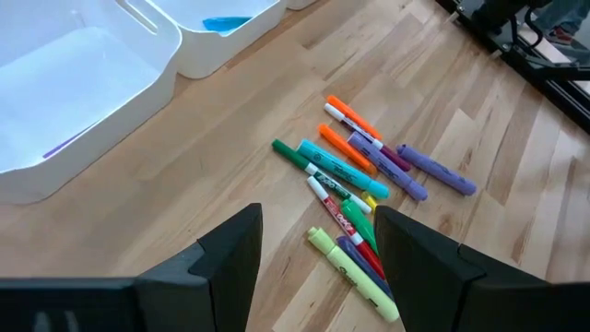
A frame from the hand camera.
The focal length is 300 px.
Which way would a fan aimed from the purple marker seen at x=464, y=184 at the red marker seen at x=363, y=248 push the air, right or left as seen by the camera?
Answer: left
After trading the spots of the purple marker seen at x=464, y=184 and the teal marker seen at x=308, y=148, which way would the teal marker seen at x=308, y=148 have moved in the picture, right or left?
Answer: right
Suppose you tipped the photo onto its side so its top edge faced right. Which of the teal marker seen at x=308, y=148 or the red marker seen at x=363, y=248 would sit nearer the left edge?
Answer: the red marker
